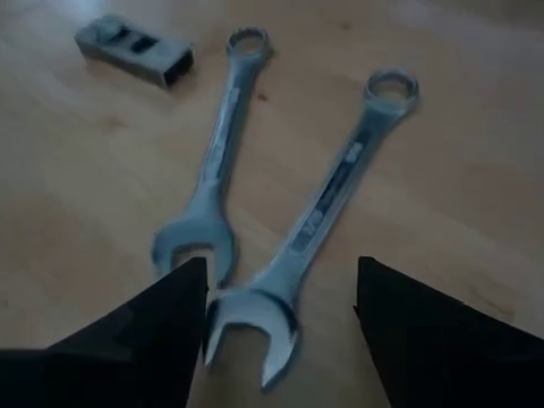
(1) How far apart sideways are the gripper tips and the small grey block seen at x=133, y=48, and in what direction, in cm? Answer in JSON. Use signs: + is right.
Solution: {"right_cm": -6.9}
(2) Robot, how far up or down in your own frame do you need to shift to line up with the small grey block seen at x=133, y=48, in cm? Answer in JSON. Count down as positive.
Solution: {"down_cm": -6.5}
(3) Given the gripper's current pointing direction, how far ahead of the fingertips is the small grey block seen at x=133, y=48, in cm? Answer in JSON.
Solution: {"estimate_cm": 11.0}
